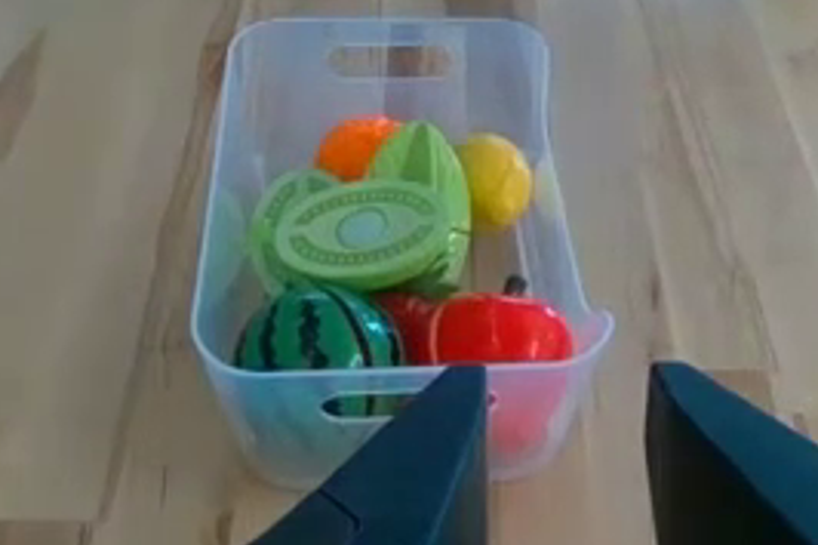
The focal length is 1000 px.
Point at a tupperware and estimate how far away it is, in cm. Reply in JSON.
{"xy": [382, 250], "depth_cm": 37.2}
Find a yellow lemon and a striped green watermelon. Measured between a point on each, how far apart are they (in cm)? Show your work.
Yellow lemon: at (496, 177), depth ≈ 40.8 cm
Striped green watermelon: at (318, 334), depth ≈ 34.6 cm
Gap across the image ≈ 8.5 cm
Depth gap = 40.8 − 34.6 = 6.2 cm
Distance = √(gap across the image² + depth gap²) = √(8.5² + 6.2²) = 10.5 cm
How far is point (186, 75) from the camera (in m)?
0.524
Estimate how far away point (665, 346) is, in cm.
42.8
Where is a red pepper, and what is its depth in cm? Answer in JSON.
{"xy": [490, 334], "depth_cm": 35.0}
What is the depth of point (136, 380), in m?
0.390
